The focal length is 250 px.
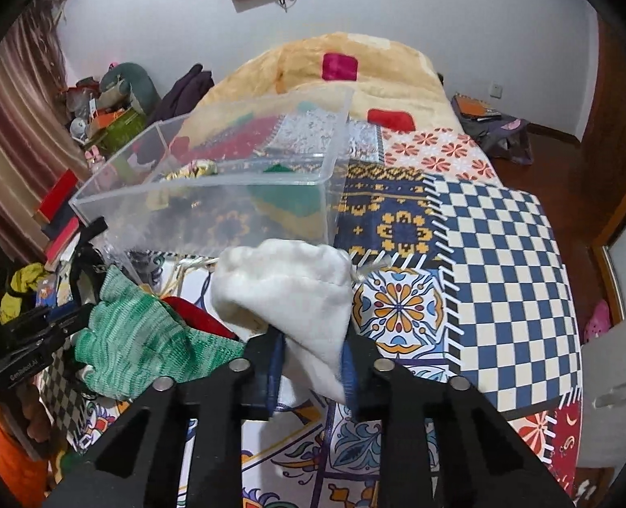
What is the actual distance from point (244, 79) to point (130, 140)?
3.827 ft

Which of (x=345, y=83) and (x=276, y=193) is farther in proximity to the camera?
(x=345, y=83)

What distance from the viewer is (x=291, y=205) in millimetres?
120

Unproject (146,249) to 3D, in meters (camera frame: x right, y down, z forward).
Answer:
(-0.149, -0.004, 0.190)

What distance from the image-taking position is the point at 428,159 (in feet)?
0.991

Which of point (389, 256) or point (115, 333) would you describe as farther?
point (389, 256)

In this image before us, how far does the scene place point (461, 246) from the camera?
163mm

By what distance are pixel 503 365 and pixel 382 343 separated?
8.3cm

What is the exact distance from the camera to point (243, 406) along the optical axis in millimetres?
62

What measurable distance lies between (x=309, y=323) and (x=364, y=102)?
47.8cm

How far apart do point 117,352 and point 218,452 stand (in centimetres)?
10.6

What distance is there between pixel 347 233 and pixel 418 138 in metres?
0.270

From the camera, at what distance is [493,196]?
0.186 meters

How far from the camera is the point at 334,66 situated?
47.6cm

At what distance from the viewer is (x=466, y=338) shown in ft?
0.415

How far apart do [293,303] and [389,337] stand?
0.235 ft

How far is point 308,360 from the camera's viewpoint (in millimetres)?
99

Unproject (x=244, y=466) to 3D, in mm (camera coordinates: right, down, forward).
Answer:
(-38, 120, 100)

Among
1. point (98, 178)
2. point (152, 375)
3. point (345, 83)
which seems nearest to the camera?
point (152, 375)

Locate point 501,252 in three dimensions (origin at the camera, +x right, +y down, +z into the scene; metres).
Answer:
(0.146, -0.002, 0.154)

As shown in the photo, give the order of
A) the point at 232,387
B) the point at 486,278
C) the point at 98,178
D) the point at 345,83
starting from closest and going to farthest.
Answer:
the point at 232,387
the point at 486,278
the point at 98,178
the point at 345,83

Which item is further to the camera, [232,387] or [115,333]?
[115,333]

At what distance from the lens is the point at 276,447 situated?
0.349ft
